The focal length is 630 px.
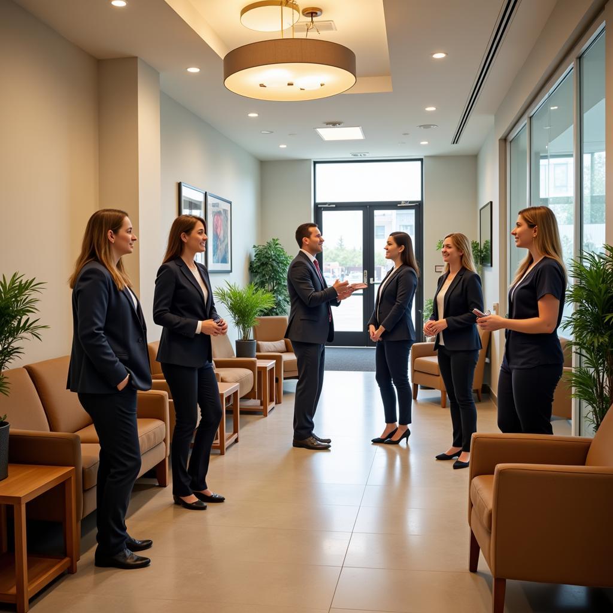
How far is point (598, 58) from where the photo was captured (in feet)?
11.9

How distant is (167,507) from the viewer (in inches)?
147

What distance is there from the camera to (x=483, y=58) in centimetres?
532

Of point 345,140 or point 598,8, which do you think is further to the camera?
point 345,140

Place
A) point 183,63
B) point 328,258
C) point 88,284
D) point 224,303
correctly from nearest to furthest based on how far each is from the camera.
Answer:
1. point 88,284
2. point 183,63
3. point 224,303
4. point 328,258

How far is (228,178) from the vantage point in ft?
29.0

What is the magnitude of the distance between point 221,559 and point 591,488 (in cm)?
171

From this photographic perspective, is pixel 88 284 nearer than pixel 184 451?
Yes

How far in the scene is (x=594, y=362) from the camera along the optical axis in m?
2.82

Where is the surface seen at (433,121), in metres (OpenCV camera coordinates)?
(1.58, -2.30, 7.88)

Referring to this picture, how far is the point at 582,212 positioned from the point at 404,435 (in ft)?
7.24

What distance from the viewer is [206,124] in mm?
7699

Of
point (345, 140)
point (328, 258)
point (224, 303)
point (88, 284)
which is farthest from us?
point (328, 258)

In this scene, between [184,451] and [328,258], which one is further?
[328,258]

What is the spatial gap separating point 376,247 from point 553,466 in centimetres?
912

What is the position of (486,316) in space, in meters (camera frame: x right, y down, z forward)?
(0.96, 0.06, 3.35)

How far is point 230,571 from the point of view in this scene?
2.90m

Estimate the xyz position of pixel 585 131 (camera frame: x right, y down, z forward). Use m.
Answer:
(1.71, -1.07, 3.88)

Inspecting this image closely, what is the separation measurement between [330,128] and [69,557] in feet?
21.3

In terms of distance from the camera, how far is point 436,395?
7383mm

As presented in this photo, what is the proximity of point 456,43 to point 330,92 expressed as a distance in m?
1.39

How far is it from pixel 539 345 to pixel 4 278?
2.54 metres

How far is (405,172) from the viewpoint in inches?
432
